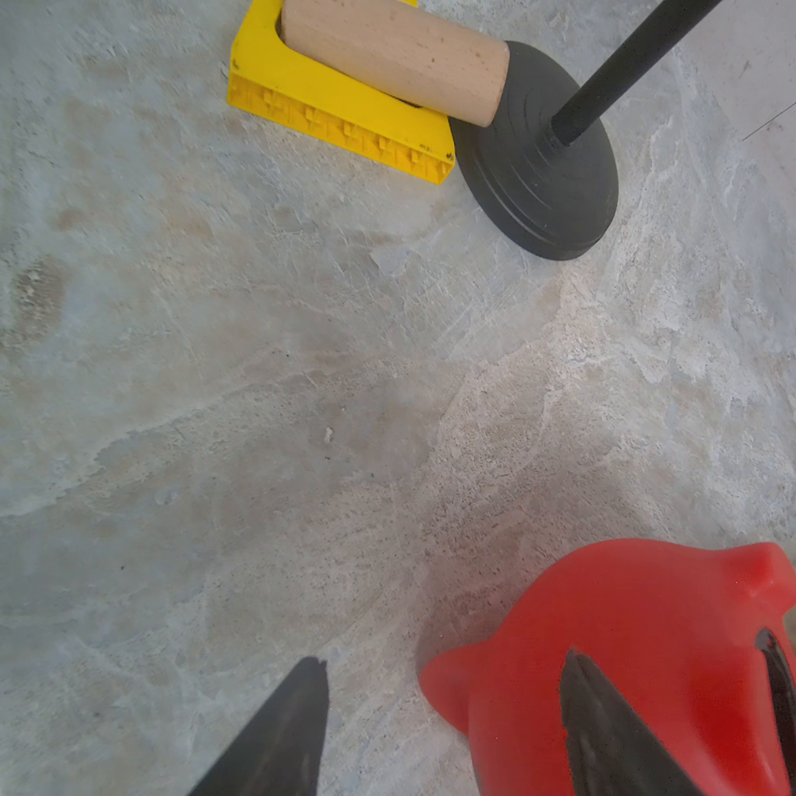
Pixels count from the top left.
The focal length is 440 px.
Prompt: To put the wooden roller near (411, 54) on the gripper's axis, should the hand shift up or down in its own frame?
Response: Go up.

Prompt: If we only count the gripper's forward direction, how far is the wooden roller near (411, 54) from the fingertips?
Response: 158mm ahead.

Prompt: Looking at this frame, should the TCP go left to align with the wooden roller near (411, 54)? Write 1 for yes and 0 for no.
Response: 1

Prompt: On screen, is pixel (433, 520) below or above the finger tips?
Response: Pixel (433, 520) appears above the finger tips in the photo.

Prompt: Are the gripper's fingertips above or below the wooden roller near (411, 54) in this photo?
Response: In the photo, the gripper's fingertips are below the wooden roller near (411, 54).

